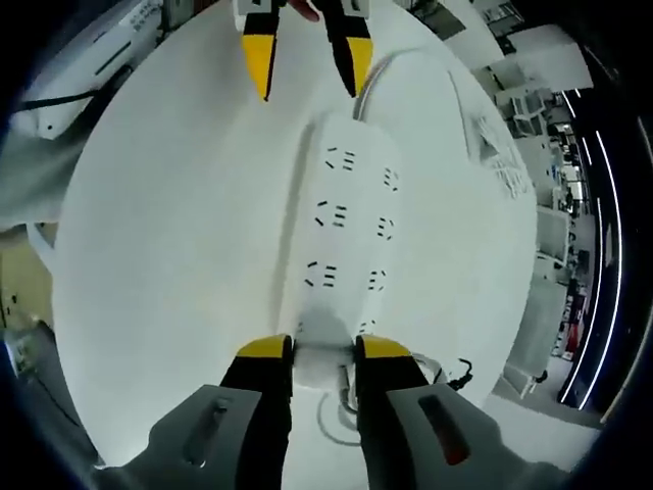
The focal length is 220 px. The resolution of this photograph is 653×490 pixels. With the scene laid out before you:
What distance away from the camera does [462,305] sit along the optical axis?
0.968ft

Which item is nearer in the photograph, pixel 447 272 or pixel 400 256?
pixel 400 256

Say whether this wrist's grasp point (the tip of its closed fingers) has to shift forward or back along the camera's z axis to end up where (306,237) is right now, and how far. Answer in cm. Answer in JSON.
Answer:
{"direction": "forward", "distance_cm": 3.0}

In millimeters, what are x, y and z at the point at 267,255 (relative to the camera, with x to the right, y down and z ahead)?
(-46, 9, 170)

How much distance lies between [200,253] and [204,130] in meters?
0.102

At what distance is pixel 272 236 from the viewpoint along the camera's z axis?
0.560ft

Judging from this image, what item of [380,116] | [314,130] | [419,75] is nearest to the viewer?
[314,130]

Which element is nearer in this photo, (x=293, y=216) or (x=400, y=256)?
(x=293, y=216)

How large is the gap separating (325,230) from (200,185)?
0.105 metres

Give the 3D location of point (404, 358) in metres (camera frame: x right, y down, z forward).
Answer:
(0.035, 0.050, 0.082)

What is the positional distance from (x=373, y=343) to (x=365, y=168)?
5.14 inches

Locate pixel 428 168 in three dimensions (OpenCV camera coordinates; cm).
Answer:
(13.2, -9.7, 24.2)

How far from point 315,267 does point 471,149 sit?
1.172 feet

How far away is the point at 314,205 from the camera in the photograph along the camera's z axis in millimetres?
158

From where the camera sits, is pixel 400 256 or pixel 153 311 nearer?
pixel 153 311

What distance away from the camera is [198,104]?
134 millimetres

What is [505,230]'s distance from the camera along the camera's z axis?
0.371 meters

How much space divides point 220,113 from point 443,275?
0.317 meters

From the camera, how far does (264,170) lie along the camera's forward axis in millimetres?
165

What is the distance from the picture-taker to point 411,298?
0.783 ft

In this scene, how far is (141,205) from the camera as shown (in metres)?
0.124

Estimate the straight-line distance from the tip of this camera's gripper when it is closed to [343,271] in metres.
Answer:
0.049

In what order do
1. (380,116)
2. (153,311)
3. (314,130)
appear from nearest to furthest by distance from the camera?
(153,311) < (314,130) < (380,116)

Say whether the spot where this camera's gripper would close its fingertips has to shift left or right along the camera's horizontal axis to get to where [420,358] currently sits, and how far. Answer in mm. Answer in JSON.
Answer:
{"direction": "right", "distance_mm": 127}

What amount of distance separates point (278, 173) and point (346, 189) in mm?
58

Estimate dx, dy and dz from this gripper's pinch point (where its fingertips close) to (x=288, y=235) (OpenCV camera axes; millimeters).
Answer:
(-41, -63, 48)

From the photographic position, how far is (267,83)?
0.084 m
